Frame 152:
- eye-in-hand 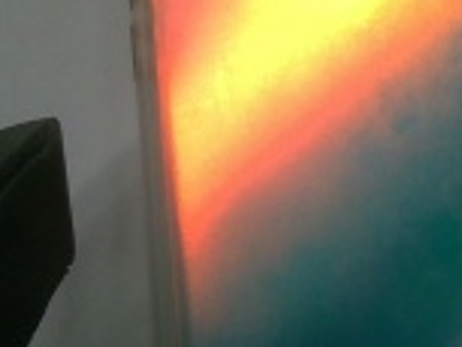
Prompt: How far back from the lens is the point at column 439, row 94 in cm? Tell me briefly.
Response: Its depth is about 11.8 centimeters.

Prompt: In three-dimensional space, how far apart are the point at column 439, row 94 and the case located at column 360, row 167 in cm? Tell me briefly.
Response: I'd say 2.0 centimeters.

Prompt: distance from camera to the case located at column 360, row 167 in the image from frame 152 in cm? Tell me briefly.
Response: That's 11.8 centimeters.

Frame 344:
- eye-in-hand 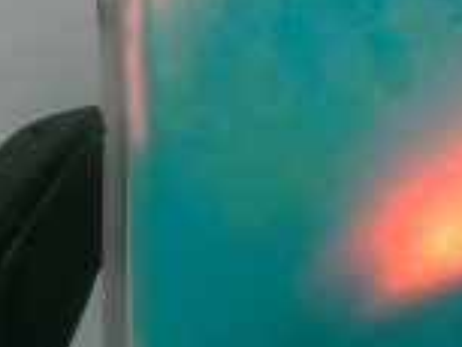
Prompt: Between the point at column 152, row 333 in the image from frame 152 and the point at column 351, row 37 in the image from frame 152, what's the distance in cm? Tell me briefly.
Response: Roughly 6.4 centimeters in a straight line.

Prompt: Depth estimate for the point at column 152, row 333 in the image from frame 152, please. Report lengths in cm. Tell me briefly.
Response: It's roughly 11.8 centimeters from the lens.

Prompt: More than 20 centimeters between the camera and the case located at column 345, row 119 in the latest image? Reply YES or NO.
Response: NO.

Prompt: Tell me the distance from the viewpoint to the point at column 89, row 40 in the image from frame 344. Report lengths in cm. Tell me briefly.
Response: 22.1 centimeters.

